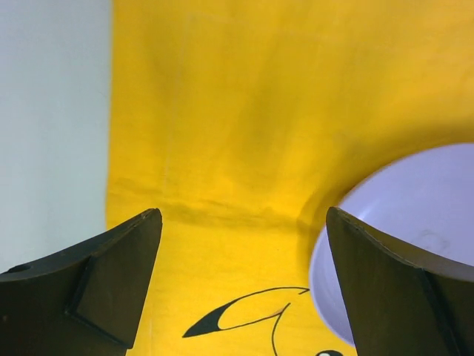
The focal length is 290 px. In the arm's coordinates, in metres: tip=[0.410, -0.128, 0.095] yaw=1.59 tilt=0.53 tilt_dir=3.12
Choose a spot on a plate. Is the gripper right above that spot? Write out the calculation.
Plate: pixel (418, 199)
Spot straight below the gripper: (241, 172)
Offset right in the picture ~ 0.134 m
Offset up in the picture ~ -0.021 m
Picture right, in the arm's axes = (cos(yaw), sin(yaw)) = (cos(1.59), sin(1.59)) = (-0.019, 1.000)
Picture up, in the arm's axes = (-sin(yaw), cos(yaw)) = (-1.000, -0.019)
Move = offset right * picture right + offset up * picture up = 0.134 * (-0.019, 1.000) + (-0.021) * (-1.000, -0.019) = (0.018, 0.134) m
New position = tip + move = (0.410, -0.128) + (0.018, 0.134) = (0.428, 0.006) m
Length of the move = sqrt(0.018**2 + 0.134**2) = 0.135 m
Lined up (within 0.02 m)? 0.135 >= 0.02, so no
